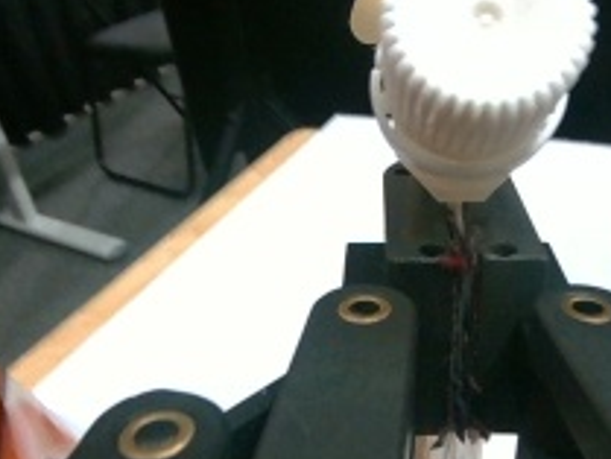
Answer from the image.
| the surface at 401,261 vs the surface at 165,314 nearer | surface at 401,261 |
| the surface at 252,7 range from camera (metres) | 1.49 |
| proximity winner the surface at 422,209 vs the surface at 92,165 | surface at 422,209 |
| distance from camera to the surface at 16,130 (metres) | 2.33 |
| dist the surface at 165,314 to the surface at 92,165 (metres) | 1.81 |
| the surface at 36,153 camera range (metres) | 2.34 |
